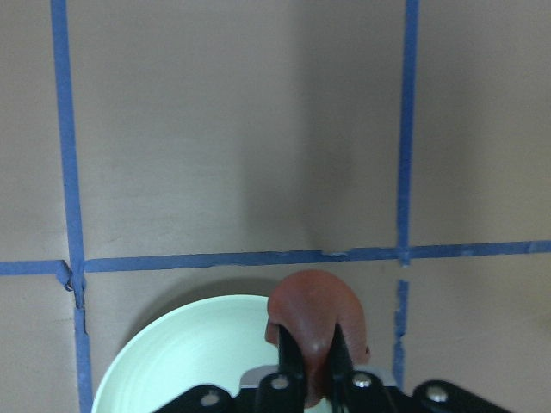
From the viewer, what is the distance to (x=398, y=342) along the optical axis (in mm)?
330

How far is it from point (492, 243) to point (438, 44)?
16.1 centimetres

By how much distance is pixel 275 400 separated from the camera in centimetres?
10.7

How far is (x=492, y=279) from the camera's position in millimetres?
329

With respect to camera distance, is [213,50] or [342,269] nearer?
[213,50]

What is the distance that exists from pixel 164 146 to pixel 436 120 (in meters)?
0.201

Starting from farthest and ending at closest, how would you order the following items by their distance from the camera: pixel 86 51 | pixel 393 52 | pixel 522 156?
pixel 522 156 → pixel 393 52 → pixel 86 51

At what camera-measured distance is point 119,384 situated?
0.289 metres

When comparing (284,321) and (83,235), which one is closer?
(284,321)

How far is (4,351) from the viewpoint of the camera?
0.978ft

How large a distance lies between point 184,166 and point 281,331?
0.175 metres

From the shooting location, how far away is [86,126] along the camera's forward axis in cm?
27.7

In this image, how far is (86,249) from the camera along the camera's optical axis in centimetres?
29.2

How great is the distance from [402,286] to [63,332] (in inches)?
10.33

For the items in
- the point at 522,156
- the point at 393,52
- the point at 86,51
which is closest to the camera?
the point at 86,51

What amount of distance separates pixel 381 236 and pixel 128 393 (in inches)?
8.77

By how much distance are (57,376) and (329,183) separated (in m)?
0.254

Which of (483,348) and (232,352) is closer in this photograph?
(232,352)

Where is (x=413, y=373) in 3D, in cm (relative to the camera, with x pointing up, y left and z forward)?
(-14.1, -11.0, 33.7)

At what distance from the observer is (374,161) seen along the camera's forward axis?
0.302 m

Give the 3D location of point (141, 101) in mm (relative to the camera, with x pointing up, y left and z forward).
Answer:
(72, 97, 278)

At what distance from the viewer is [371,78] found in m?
0.291

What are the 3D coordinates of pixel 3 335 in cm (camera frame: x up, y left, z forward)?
(-9.6, 20.7, 29.6)
